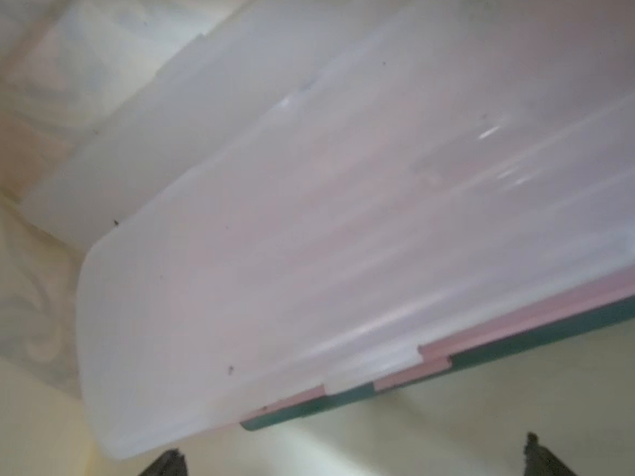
How far would I have to move to get from the spot at (608, 432) to the spot at (266, 146) in a straight line (millimeters)? Return JSON. -> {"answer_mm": 147}
What's the distance to the spot at (266, 146) from the camera position (millimeters)? Return JSON. -> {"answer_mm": 144}
Estimate the real-world distance between the spot at (542, 360) and the spot at (491, 408). Measure in millimeters. Return JSON. -> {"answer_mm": 23}
From the spot at (516, 378), how far is the spot at (368, 451) (millimeters)? Return JSON. -> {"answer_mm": 63}
Give me the depth of the spot at (368, 451). Measure in millimeters. Return JSON. -> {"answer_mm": 140}
Along the viewing direction, how far away is the spot at (542, 360) (millimeters)? Return JSON. -> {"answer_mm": 117}
From where the camera is, is the spot at (608, 432) the more distant one compared to the spot at (410, 428)? Return JSON. -> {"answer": false}
How far into the scene is the spot at (491, 408), counting from the camera (millimeters)? Return JSON. -> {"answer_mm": 121}
